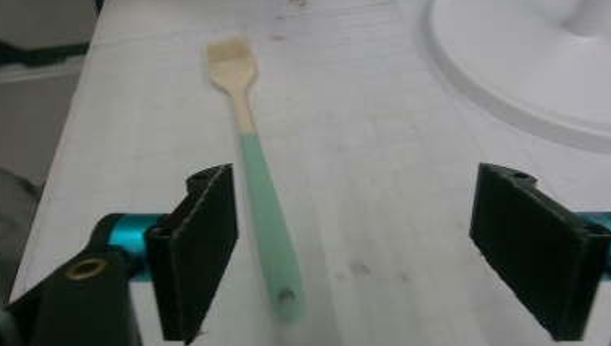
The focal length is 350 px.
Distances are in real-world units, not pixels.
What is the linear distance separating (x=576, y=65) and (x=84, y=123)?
0.320m

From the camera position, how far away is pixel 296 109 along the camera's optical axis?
0.226m

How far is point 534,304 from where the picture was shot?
78 millimetres

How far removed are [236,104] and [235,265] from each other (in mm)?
110

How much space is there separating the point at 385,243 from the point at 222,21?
226 millimetres

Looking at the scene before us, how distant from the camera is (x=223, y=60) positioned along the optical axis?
0.258 metres

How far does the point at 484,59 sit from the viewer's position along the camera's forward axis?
0.751ft

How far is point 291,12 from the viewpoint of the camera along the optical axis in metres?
0.293

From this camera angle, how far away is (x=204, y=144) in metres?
0.213

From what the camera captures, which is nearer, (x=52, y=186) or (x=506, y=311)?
(x=506, y=311)

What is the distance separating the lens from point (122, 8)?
0.311 meters

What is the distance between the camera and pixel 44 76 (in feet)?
3.418

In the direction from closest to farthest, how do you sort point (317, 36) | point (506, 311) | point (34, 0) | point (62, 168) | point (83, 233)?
point (506, 311), point (83, 233), point (62, 168), point (317, 36), point (34, 0)

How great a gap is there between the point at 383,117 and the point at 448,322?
12.2cm

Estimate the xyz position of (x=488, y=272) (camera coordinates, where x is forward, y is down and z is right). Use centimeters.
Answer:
(15.7, 4.6, 8.4)

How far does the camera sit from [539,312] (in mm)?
77

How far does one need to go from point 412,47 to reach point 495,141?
98mm

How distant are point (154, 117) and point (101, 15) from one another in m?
0.148

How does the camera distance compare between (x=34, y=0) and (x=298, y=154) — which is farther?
(x=34, y=0)

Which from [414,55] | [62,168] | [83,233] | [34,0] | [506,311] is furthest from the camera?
[34,0]

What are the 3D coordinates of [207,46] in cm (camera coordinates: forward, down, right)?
(27.2, -9.7, -7.5)

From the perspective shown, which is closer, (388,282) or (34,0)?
(388,282)

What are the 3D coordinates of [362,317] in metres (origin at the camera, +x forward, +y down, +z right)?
(0.150, 0.062, 0.025)
